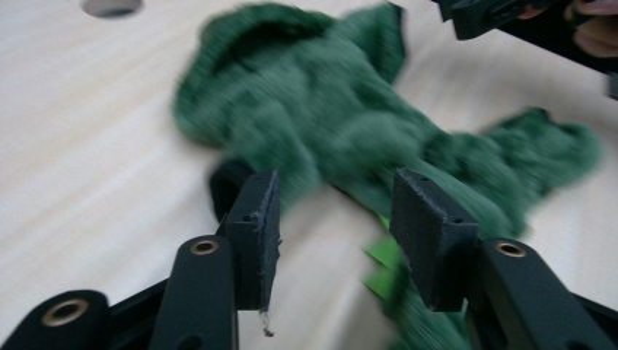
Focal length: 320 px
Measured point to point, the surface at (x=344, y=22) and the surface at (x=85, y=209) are 18.6 cm apart.
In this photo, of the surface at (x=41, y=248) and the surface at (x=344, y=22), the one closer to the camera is the surface at (x=41, y=248).
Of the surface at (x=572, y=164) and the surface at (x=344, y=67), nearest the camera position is the surface at (x=344, y=67).
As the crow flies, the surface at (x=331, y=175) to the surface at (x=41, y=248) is 15.6 cm.
